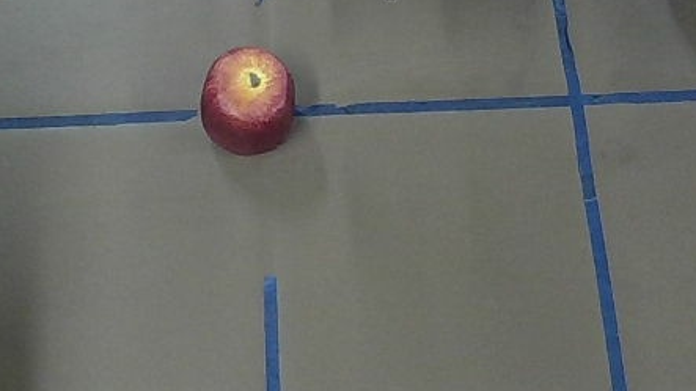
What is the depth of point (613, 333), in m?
0.797
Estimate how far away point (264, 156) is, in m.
0.866
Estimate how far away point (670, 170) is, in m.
0.846
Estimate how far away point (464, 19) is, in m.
0.908
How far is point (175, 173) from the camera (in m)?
0.866
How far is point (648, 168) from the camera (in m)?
0.848
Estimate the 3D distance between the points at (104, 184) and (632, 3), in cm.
45.8
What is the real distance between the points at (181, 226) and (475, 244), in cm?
22.4
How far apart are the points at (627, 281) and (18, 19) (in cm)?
53.3
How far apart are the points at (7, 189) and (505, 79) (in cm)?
40.8
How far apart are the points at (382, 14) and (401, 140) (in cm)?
11.5
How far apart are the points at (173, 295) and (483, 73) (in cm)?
30.5
